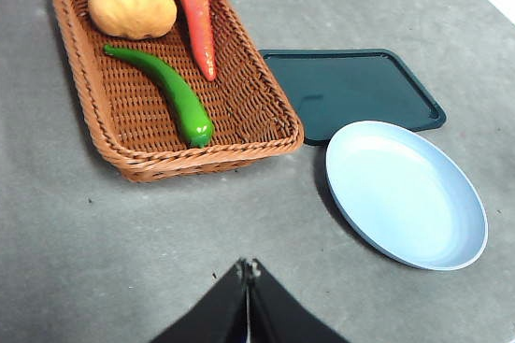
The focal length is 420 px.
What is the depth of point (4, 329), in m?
0.287
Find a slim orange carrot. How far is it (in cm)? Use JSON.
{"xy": [197, 15], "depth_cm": 47.9}
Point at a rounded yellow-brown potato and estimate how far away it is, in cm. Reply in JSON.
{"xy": [132, 7], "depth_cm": 44.4}
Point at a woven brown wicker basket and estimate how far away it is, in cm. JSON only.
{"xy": [213, 151], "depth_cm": 35.6}
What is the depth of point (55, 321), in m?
0.300
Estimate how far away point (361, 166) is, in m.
0.504
